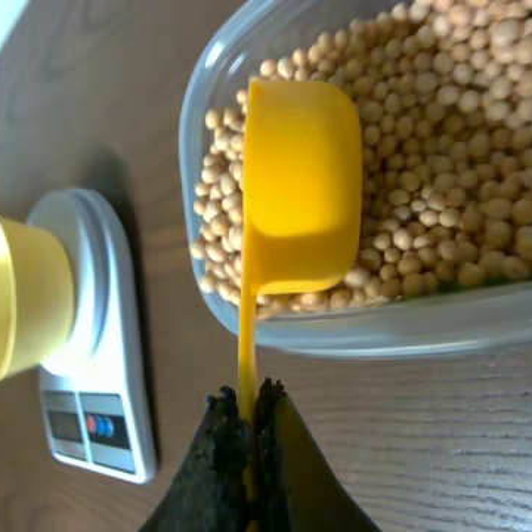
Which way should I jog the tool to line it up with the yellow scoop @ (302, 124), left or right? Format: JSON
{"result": "right"}
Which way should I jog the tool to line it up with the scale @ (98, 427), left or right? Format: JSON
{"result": "left"}
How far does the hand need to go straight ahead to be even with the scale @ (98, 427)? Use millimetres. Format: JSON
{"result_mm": 198}
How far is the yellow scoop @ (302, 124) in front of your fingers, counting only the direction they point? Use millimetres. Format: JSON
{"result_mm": 51}
